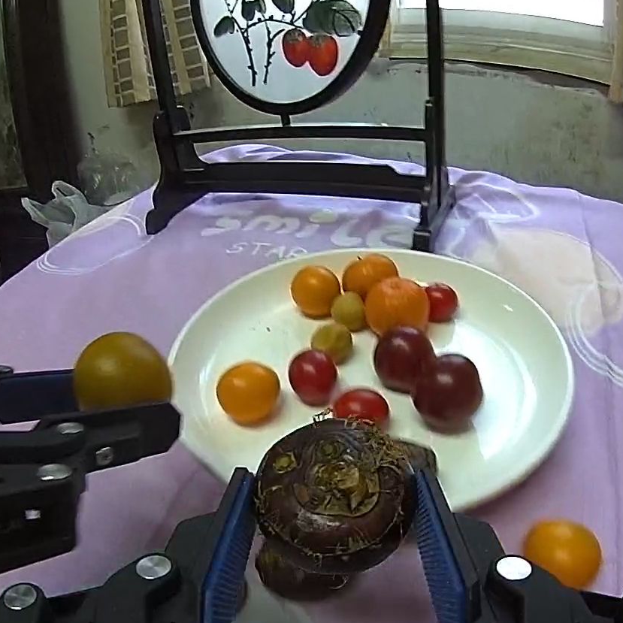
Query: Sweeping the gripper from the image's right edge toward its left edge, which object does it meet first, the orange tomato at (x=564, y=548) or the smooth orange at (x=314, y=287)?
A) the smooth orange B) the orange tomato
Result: B
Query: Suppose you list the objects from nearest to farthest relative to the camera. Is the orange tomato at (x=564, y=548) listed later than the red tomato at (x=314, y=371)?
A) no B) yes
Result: A
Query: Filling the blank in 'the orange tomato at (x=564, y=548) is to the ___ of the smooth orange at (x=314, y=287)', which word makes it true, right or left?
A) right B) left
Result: A
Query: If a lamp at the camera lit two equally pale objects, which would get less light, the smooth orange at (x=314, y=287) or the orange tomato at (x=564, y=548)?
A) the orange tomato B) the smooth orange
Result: B
